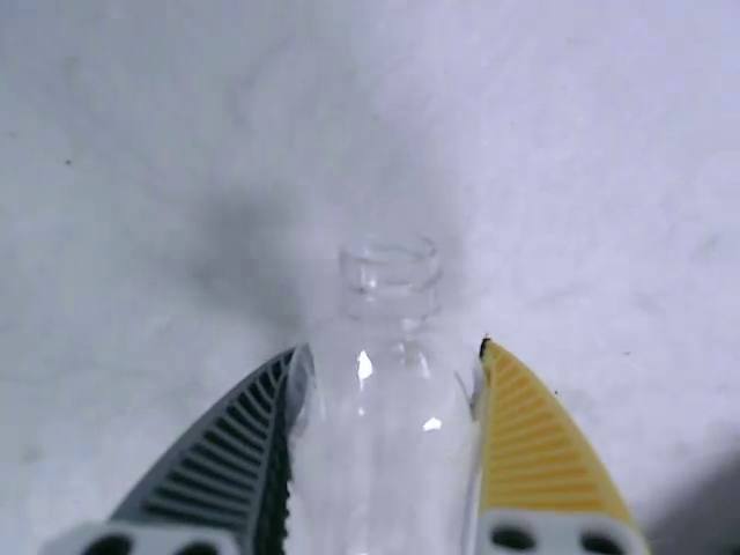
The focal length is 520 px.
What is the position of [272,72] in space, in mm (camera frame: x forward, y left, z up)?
(119, 22, 47)

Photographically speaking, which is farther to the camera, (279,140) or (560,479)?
(279,140)

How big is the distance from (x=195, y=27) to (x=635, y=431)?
156 millimetres

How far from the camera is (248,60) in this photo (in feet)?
0.389

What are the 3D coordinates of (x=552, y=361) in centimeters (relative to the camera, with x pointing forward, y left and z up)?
(14.4, -5.0, -2.3)

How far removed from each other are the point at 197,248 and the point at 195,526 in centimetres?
6.7

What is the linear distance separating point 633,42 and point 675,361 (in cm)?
8.6

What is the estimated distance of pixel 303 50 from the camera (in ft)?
0.392

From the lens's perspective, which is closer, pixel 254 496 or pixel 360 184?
pixel 254 496

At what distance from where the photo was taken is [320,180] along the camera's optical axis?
0.126 metres

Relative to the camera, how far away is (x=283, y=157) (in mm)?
124

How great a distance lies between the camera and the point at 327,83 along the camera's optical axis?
0.399ft

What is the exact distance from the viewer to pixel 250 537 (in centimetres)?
7.8

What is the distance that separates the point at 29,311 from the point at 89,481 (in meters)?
0.046

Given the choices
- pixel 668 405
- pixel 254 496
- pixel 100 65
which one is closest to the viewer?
pixel 254 496

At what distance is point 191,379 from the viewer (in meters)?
0.133

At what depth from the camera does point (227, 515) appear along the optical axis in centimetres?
8.2

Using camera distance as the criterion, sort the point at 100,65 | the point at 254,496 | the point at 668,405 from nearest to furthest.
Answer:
the point at 254,496
the point at 100,65
the point at 668,405

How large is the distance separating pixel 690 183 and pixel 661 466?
0.270ft

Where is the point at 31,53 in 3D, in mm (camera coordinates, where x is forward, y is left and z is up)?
(111, 72, 48)

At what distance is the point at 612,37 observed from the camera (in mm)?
127

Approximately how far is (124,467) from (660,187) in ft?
0.514
